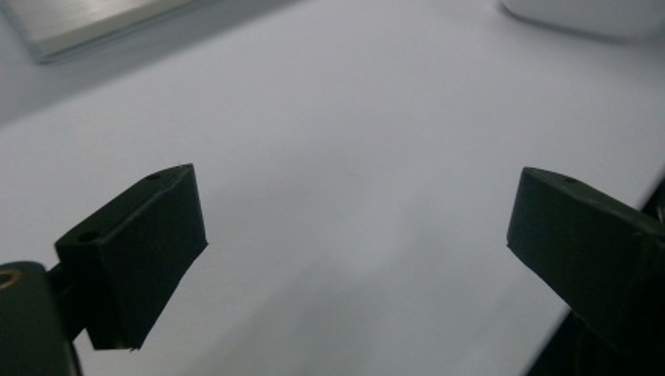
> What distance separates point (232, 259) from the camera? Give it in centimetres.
14.4
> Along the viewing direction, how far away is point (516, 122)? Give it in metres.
0.198
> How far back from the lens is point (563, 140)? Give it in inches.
7.5
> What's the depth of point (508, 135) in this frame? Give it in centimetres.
19.1
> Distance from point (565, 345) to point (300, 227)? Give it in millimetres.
113
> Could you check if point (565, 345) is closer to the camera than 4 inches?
No
